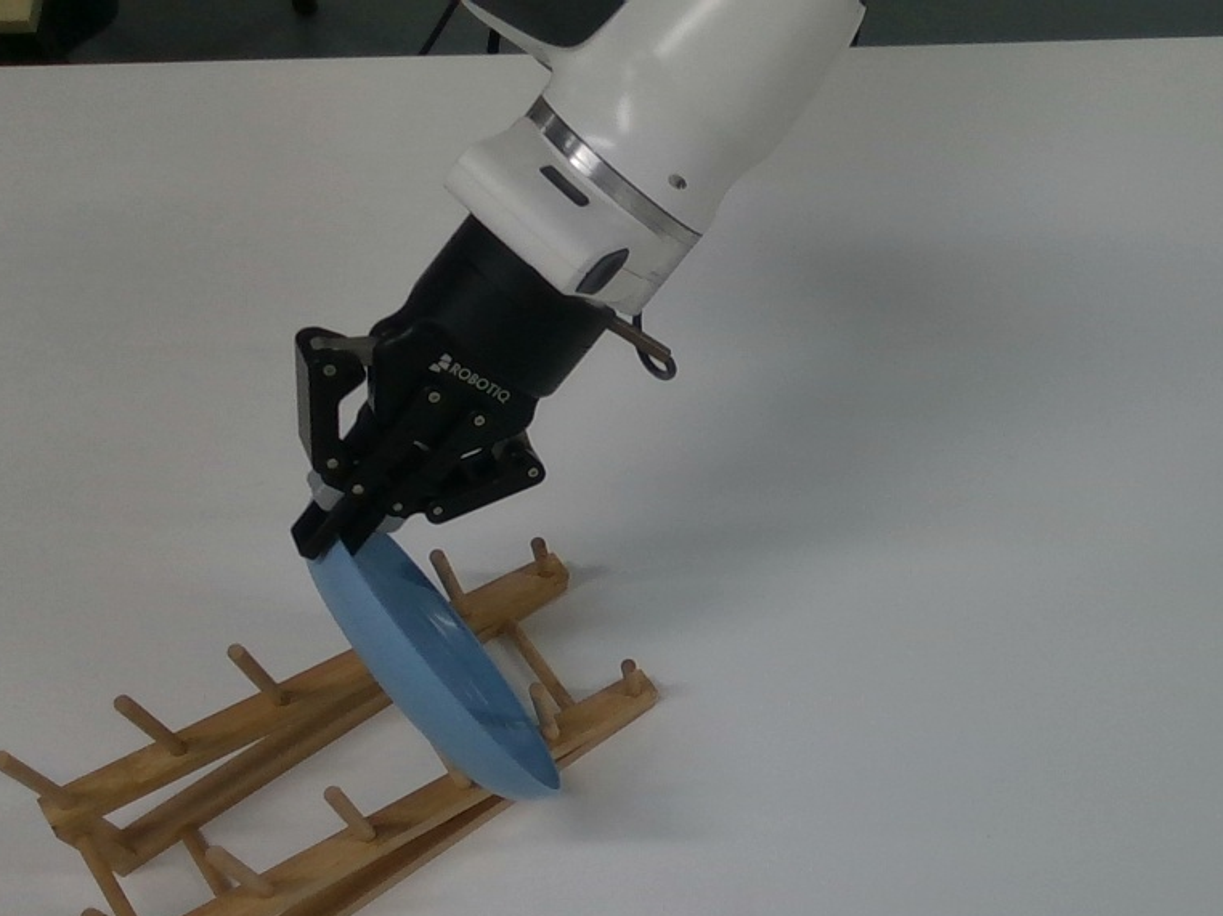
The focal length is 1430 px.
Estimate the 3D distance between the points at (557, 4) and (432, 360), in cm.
15.6
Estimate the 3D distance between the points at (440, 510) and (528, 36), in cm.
21.4
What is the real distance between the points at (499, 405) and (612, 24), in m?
0.173
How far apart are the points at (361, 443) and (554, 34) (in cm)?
20.0
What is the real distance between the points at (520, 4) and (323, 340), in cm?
16.1
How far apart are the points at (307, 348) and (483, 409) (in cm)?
7.8
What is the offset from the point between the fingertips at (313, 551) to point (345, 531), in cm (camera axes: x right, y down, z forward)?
1.7, -0.9, -0.6
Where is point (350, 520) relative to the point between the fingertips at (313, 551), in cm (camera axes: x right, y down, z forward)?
1.9, -1.4, -0.5
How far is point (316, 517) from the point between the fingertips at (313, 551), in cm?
2.4
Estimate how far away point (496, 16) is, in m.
0.602
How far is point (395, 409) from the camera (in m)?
0.623
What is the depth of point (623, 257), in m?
0.577
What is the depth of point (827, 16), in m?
0.572
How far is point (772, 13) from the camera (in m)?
0.561
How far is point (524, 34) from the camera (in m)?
0.610
